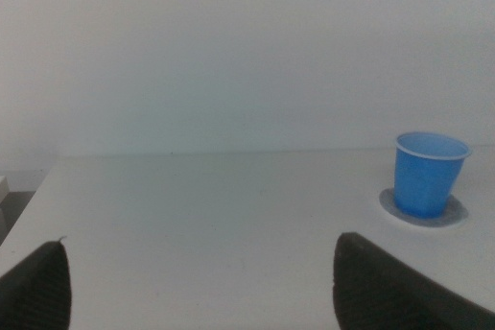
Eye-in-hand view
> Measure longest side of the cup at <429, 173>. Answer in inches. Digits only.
3.8
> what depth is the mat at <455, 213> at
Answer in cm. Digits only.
47.2
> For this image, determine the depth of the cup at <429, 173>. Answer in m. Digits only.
0.442
